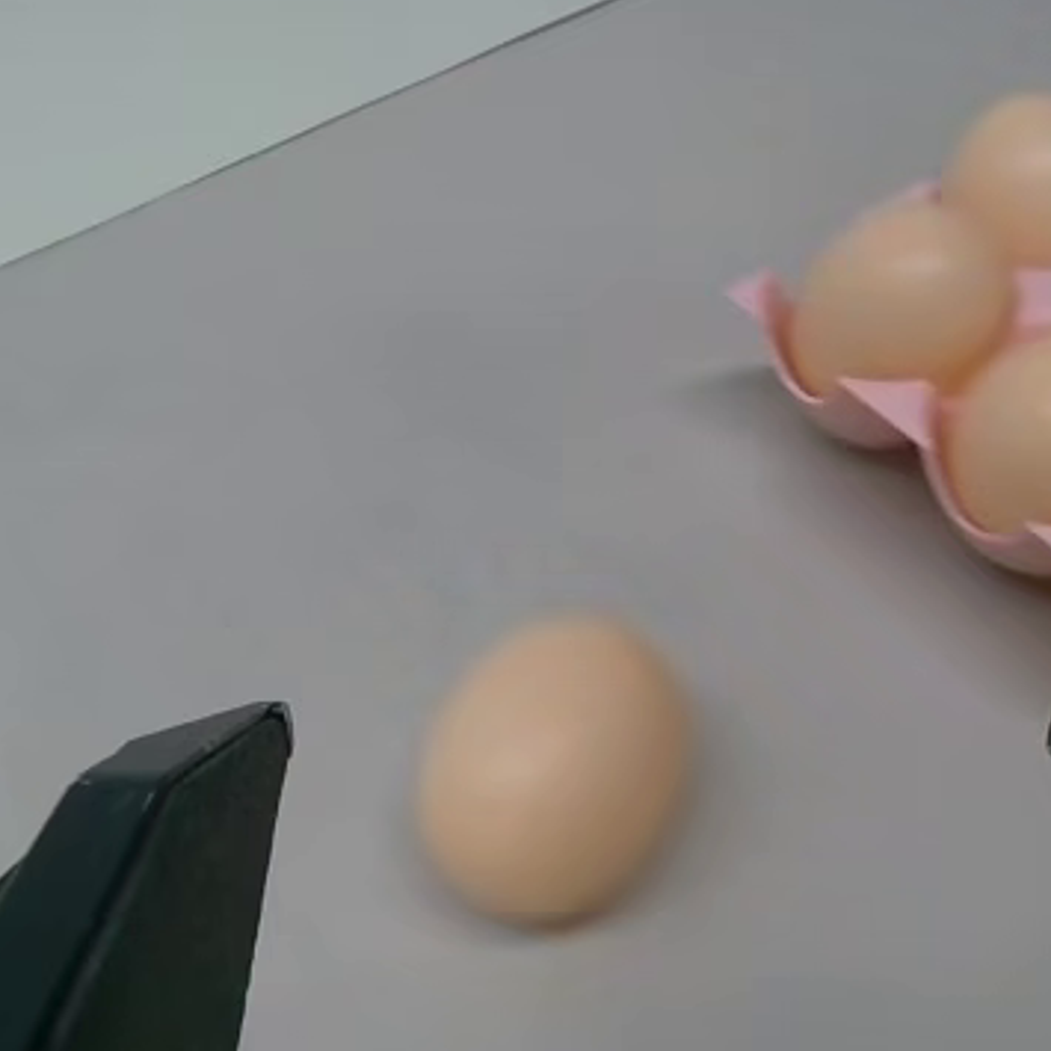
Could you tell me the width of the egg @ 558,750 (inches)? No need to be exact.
Roughly 2 in
